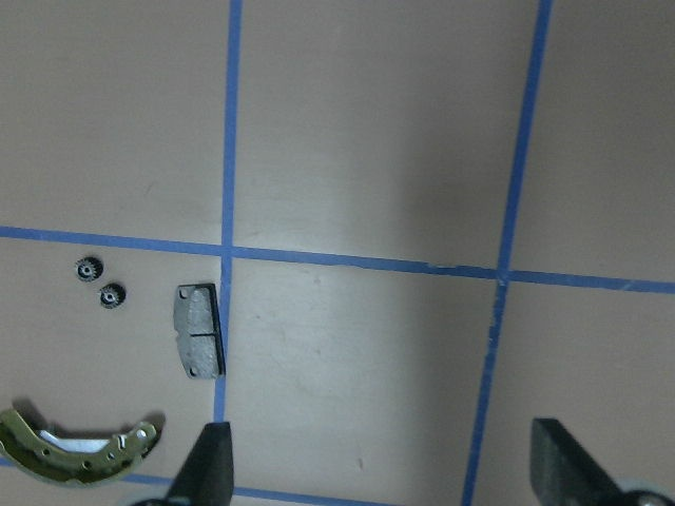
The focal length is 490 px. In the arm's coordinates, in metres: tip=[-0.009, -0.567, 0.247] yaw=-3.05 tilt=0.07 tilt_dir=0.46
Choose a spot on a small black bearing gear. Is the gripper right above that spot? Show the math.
Small black bearing gear: pixel (88, 268)
Spot straight below the gripper: (376, 278)
Offset right in the image ≈ -0.256 m
Offset up in the image ≈ 0.013 m
Image right, in the arm's axes = (cos(yaw), sin(yaw)) = (cos(-3.05), sin(-3.05)) = (-0.996, -0.091)
Image up, in the arm's axes = (-sin(yaw), cos(yaw)) = (0.091, -0.996)
Move = offset right × image right + offset up × image up = -0.256 × (-0.996, -0.091) + 0.013 × (0.091, -0.996) = (0.256, 0.010) m
New position = tip + move = (-0.009, -0.567) + (0.256, 0.010) = (0.247, -0.557) m
Distance to move = √(0.256² + 0.010²) = 0.256 m
Lined up (within 0.02 m)? 0.256 ≥ 0.02, so no
